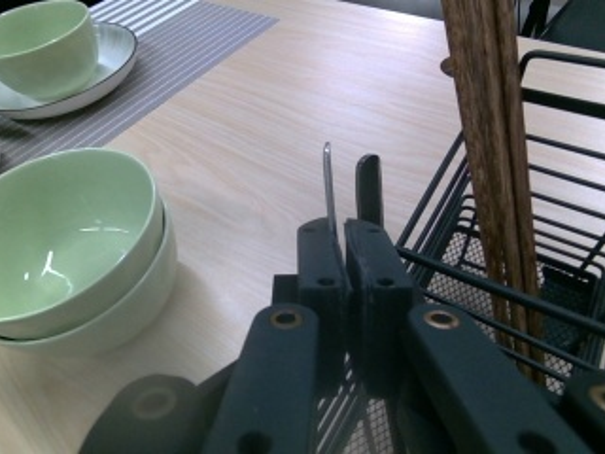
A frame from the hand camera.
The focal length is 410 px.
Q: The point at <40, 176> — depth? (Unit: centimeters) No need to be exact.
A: 26 centimeters
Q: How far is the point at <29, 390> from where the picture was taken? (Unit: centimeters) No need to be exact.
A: 25 centimeters
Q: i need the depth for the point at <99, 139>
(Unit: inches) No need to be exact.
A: 16 inches
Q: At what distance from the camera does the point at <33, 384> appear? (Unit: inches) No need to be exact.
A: 10 inches
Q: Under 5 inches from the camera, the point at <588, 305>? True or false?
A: False
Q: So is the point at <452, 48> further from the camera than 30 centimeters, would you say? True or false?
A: False
